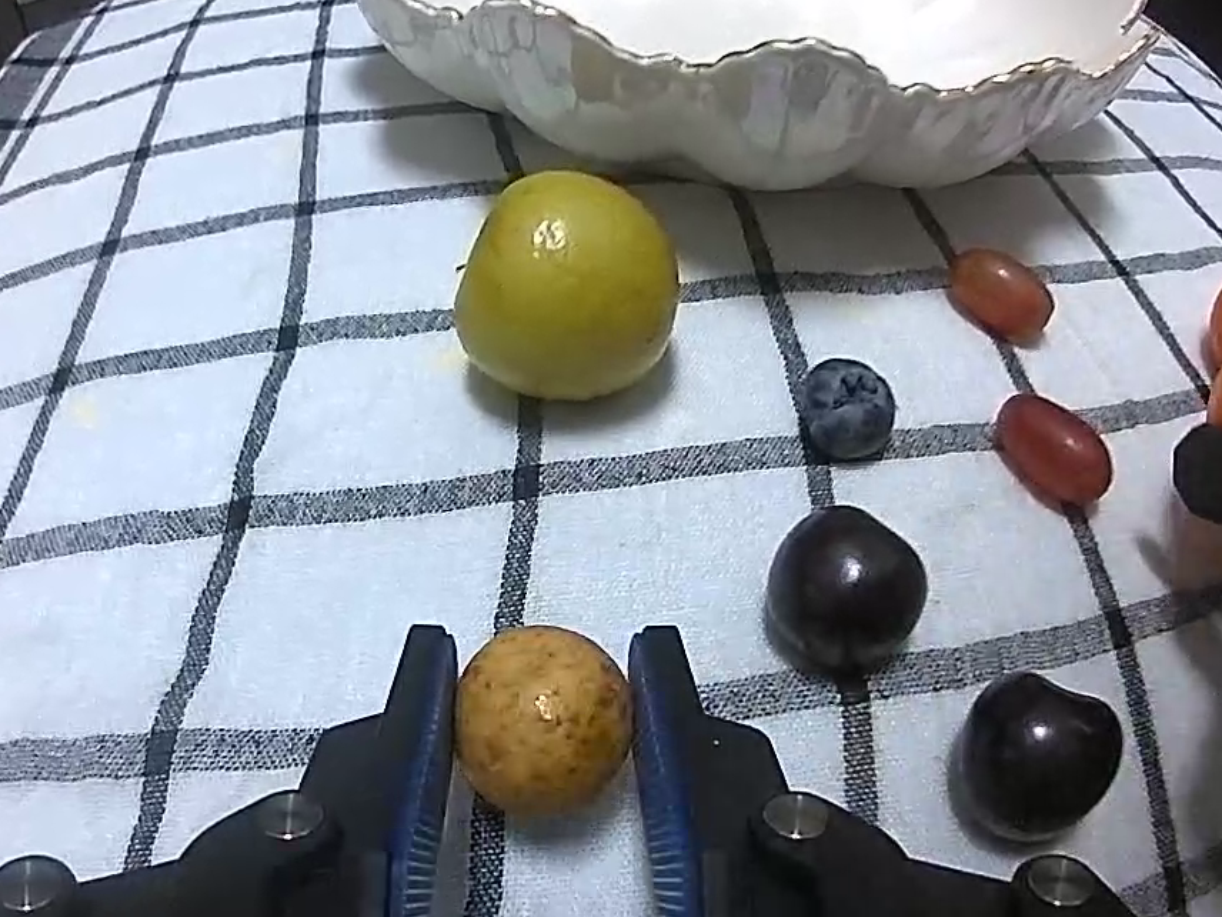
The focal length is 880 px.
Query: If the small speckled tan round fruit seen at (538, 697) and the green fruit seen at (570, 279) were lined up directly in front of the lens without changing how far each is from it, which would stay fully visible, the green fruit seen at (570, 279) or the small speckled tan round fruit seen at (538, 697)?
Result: the small speckled tan round fruit
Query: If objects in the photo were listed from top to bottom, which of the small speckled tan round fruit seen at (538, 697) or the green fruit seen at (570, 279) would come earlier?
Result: the green fruit
